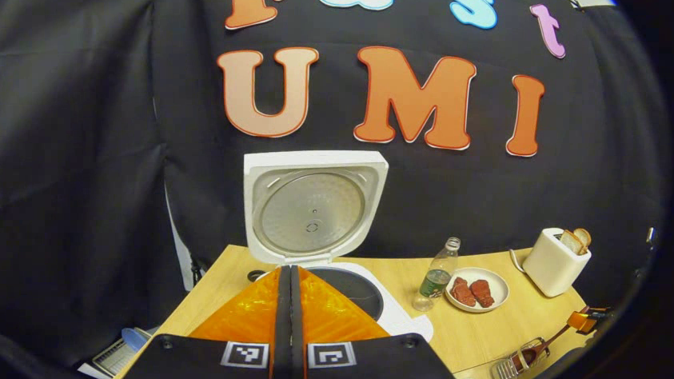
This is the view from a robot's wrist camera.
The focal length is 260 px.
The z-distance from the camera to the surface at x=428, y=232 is 80.5 centimetres.
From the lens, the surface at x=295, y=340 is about 7.9 centimetres away.
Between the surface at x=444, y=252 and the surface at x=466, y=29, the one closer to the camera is the surface at x=444, y=252.
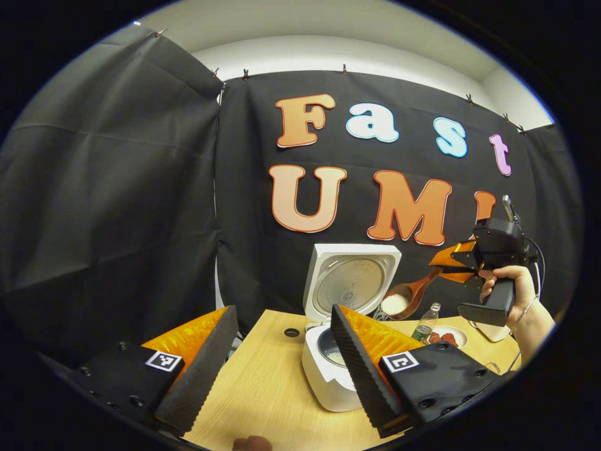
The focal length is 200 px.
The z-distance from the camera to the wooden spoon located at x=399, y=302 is 32.0 centimetres.
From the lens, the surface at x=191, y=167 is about 69.9 centimetres away.
